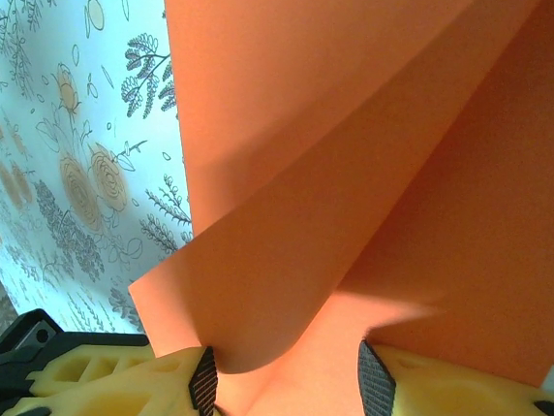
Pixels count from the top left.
Does pixel [192, 301] sit beyond the 40 millimetres mark from the camera?
Yes.
Could you check which is nearer to the camera, pixel [285, 104] or pixel [163, 205]?
The closer one is pixel [285, 104].
Find the depth of pixel [434, 149]. Report lengths in millimeters.
Looks like 63 millimetres.
